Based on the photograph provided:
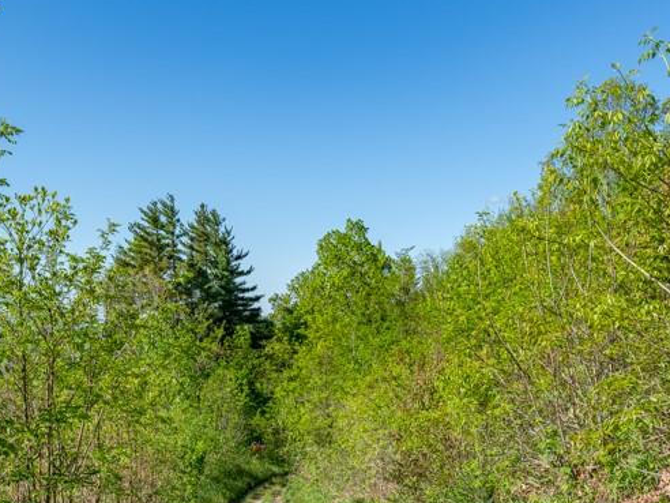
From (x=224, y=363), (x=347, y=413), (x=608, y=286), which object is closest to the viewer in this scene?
(x=608, y=286)

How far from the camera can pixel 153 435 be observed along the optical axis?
14318 millimetres

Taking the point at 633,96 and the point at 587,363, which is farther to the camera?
the point at 587,363

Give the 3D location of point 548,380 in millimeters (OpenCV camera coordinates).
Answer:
(3211, 1962, 9257)

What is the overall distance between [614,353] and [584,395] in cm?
172

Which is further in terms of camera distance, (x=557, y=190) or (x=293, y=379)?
(x=293, y=379)

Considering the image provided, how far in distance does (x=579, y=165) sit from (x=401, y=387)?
304 inches

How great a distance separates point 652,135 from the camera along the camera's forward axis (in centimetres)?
553

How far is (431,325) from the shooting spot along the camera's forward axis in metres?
13.5

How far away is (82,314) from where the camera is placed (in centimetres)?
872

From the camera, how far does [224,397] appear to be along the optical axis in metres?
27.2

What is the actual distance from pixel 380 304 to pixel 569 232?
9.21 m

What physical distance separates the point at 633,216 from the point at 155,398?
10.7 meters

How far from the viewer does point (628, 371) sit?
24.2 feet

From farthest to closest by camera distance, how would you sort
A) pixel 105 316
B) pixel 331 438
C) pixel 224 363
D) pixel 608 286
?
1. pixel 224 363
2. pixel 331 438
3. pixel 105 316
4. pixel 608 286

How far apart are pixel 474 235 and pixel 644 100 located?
7.26 metres

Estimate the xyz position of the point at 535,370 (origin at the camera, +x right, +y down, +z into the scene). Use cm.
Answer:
(308, 183, 944)

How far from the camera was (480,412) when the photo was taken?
33.7 ft

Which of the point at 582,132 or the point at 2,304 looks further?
the point at 2,304

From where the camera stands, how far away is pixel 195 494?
21.1 meters

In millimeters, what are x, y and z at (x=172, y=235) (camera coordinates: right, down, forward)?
(-12158, -1106, 47626)

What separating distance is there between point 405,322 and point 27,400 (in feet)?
31.9

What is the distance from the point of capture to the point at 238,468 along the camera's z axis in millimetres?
30825
